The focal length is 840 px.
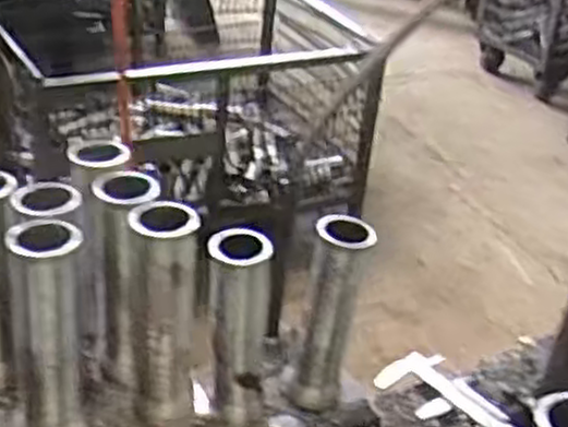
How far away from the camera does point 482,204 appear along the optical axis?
2689 millimetres

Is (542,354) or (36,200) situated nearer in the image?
(36,200)

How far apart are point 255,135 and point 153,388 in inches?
75.84

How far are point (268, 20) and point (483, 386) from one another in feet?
6.97

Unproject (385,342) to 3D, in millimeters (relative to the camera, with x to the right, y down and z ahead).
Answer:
(272, 345, 2320)

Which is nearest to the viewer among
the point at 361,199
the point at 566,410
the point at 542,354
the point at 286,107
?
the point at 566,410

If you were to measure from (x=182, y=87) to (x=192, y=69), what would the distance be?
0.652 feet

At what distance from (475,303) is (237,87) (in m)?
1.15

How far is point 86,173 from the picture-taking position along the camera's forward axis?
2.370 ft

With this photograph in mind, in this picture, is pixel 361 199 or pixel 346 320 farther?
pixel 361 199

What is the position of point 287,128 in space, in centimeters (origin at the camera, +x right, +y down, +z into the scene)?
(1.0, -28.8, 284.4)

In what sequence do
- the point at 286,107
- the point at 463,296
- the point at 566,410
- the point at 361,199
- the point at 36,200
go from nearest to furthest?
the point at 566,410 → the point at 36,200 → the point at 463,296 → the point at 361,199 → the point at 286,107

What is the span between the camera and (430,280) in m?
2.37

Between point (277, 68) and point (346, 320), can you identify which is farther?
point (277, 68)

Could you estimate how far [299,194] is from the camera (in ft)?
9.06

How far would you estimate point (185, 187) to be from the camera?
2.28 metres

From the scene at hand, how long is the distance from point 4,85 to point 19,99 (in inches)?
7.61

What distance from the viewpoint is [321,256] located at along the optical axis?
762mm

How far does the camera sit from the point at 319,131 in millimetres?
2676

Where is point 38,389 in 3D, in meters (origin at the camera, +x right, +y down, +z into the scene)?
(-0.191, 0.137, 0.660)

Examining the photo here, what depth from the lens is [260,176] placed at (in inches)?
94.52

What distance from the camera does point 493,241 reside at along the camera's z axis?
8.548 feet

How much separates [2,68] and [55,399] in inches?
65.89
